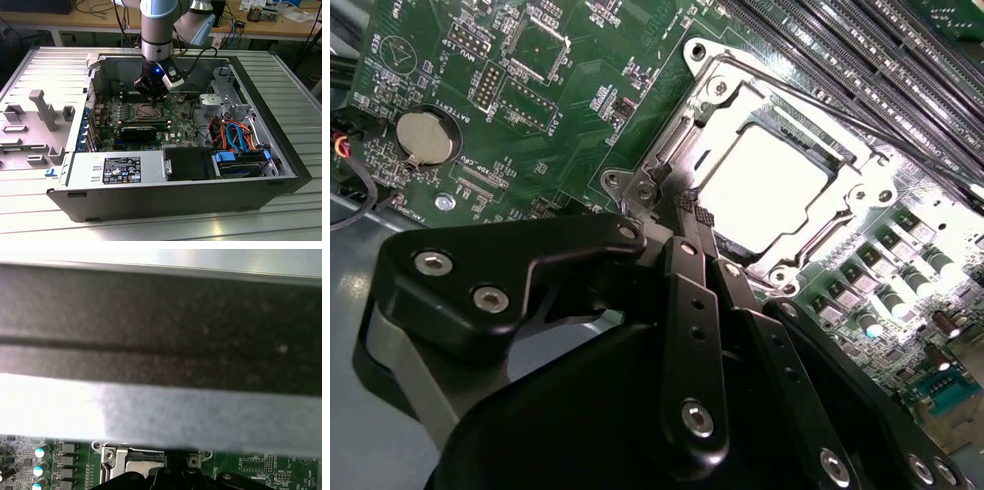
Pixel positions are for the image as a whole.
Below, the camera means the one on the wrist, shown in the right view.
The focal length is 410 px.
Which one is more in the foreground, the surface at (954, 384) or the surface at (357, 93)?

surface at (357, 93)

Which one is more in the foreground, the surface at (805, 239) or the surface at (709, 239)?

surface at (709, 239)

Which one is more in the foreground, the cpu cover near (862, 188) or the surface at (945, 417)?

cpu cover near (862, 188)

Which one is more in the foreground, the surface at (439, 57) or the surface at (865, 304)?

surface at (439, 57)

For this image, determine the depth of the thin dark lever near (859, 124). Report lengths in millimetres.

145

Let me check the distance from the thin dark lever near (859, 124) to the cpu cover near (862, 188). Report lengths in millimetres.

24

